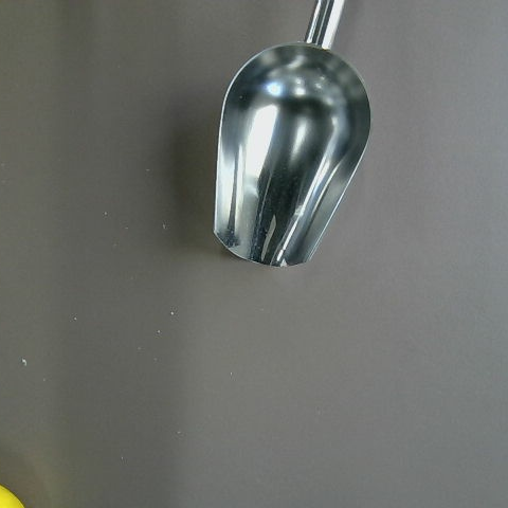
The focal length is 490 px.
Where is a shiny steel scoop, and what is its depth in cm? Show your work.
Pixel: (296, 111)
Edge pixels: (283, 266), (301, 42)
Apparent span = sqrt((301 - 283)**2 + (266 - 42)**2) = 225 px
Real span ~ 14.3 cm
Depth = focal length * real span / apparent span = 490 * 14.3 / 225 = 31.1 cm
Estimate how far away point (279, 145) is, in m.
0.329
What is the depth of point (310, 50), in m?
0.304
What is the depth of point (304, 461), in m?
0.352
